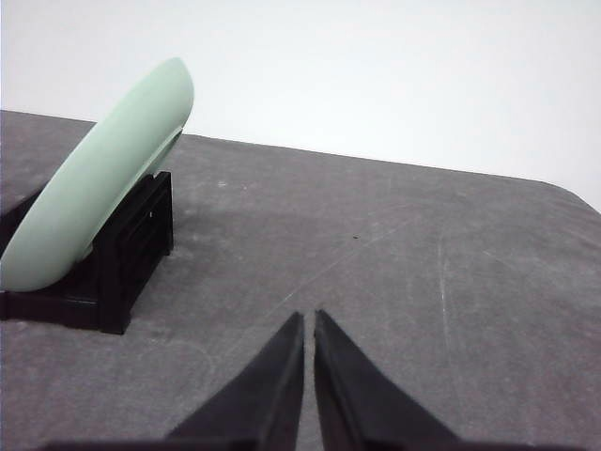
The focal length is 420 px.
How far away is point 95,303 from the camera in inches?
11.47

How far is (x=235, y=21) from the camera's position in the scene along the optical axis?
0.629 m

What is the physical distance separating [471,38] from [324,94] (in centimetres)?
23.1

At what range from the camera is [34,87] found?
67.9 cm

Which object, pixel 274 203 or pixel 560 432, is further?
pixel 274 203

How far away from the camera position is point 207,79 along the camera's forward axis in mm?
667

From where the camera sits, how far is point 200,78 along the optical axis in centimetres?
66.7

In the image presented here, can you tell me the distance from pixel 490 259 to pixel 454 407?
0.730ft

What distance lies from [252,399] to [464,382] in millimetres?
263

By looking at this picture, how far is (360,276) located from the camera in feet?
1.311

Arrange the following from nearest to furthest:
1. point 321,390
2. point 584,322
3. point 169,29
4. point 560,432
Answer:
point 321,390 → point 560,432 → point 584,322 → point 169,29

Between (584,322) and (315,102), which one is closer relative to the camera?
(584,322)

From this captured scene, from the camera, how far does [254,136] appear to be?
0.706 meters

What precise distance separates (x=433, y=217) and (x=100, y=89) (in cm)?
54.7

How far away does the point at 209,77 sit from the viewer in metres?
0.666

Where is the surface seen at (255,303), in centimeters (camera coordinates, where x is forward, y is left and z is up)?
(34.6, 4.3, -6.5)

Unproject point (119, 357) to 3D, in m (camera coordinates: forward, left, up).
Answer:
(0.281, 0.124, -0.088)

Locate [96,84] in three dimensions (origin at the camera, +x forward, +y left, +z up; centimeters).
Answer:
(67.4, 33.5, 22.1)

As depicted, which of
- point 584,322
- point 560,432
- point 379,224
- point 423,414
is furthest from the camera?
point 379,224

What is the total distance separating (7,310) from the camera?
29.4 centimetres

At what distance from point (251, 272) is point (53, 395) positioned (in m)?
0.175

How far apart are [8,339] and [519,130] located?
71.4 centimetres
